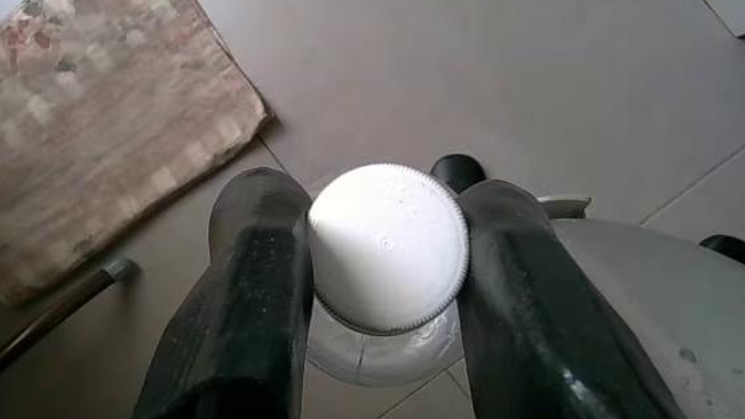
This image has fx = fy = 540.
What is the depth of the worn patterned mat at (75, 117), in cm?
67.8
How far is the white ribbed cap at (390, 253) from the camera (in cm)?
8.5
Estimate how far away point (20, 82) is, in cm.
67.8
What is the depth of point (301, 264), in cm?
7.4
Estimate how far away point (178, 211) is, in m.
0.68
